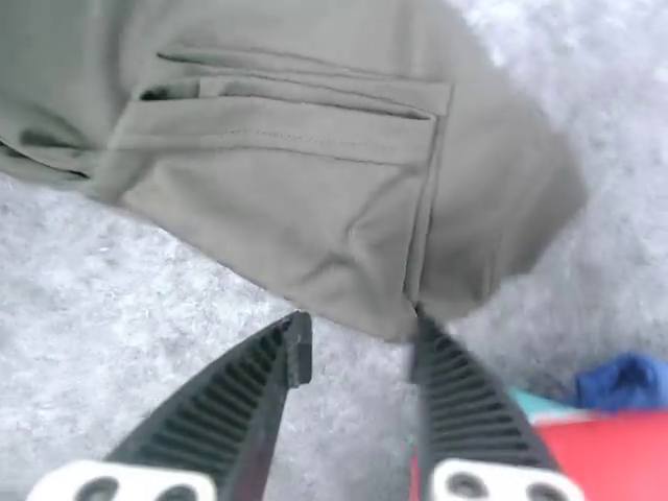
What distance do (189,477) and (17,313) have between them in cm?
17.0

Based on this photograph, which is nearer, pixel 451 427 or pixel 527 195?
pixel 451 427

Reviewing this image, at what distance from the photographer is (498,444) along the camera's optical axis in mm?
84

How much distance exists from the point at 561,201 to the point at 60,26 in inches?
8.46

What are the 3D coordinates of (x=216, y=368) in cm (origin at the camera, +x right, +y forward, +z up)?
(-2.8, 10.2, -2.6)

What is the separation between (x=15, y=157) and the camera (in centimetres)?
18.1

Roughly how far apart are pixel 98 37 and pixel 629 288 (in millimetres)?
255

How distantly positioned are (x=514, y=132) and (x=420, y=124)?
0.136 feet

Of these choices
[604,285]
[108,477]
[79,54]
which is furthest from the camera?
[604,285]

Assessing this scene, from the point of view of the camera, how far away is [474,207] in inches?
8.06

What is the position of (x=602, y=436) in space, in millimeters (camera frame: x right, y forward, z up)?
(91, 166, -65)

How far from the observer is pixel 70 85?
179mm

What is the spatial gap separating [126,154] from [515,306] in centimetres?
18.2

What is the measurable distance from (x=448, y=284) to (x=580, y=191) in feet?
0.241

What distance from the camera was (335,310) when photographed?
20.4 centimetres

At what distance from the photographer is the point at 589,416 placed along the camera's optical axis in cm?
18.0

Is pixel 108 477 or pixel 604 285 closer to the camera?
pixel 108 477

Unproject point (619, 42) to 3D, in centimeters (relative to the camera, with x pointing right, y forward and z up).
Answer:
(11.6, 19.9, 8.8)

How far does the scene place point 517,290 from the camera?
223mm

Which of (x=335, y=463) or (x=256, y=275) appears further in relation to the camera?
(x=335, y=463)

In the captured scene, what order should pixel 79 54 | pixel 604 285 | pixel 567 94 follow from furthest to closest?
pixel 604 285 > pixel 567 94 > pixel 79 54

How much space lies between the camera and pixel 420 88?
7.57 inches

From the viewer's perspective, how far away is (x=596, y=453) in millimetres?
163
